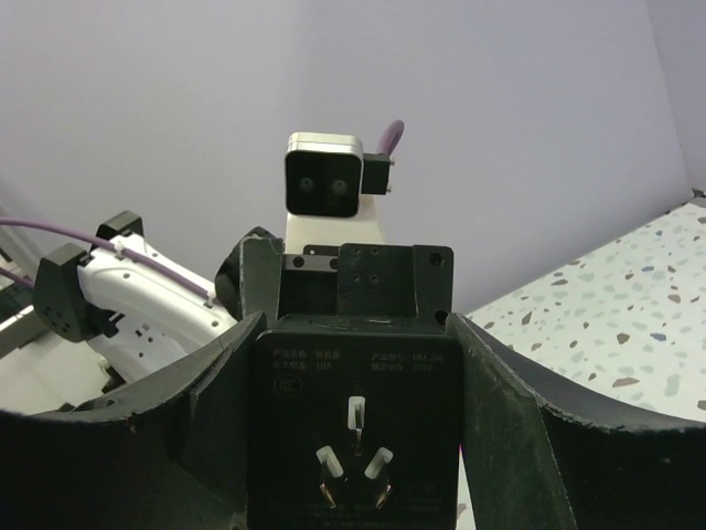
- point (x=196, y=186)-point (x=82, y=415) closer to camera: point (x=82, y=415)
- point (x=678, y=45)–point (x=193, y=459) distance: 0.810 meters
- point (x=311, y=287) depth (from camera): 0.244 meters
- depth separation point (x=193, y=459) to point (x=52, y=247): 0.640 meters
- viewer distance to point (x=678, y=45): 0.618 meters
